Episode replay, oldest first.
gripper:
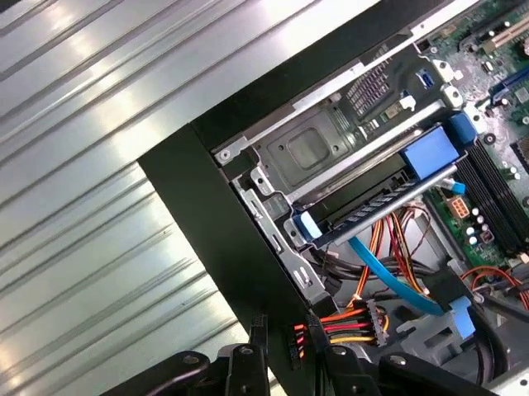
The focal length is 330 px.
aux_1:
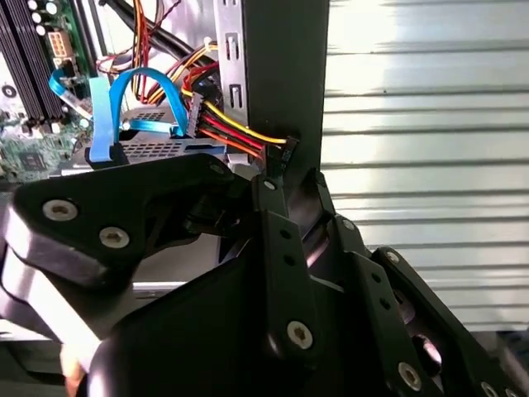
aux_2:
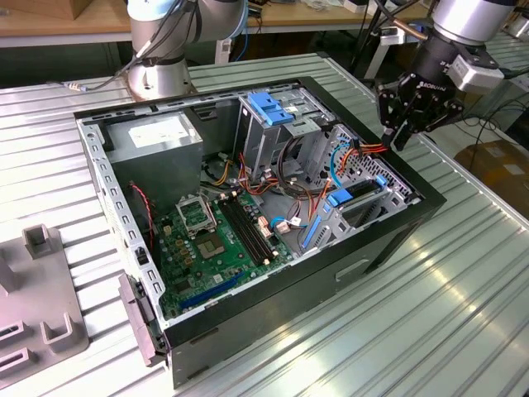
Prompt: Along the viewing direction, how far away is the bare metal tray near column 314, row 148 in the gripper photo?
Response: 34.5 cm

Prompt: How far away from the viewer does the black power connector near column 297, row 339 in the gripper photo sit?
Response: 17.2 cm

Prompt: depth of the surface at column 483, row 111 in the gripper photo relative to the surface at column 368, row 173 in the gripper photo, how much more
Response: 13.3 cm

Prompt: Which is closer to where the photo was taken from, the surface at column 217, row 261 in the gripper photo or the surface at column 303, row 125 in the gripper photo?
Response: the surface at column 217, row 261 in the gripper photo

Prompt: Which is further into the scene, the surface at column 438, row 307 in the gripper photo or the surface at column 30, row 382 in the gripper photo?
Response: the surface at column 30, row 382 in the gripper photo

